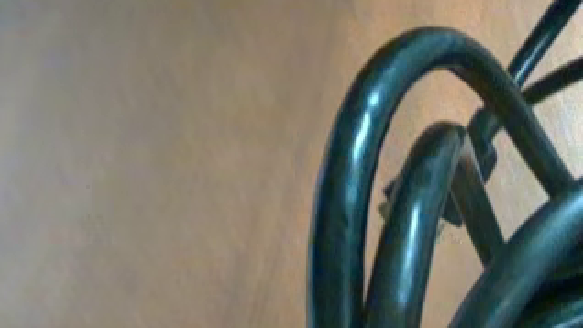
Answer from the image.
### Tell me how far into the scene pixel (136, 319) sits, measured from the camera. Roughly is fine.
About 39 centimetres

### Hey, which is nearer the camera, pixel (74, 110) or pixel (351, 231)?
Pixel (351, 231)

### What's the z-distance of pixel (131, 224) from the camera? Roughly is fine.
About 43 centimetres

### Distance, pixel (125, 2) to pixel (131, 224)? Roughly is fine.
About 23 centimetres

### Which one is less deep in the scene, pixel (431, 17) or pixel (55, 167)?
Pixel (431, 17)

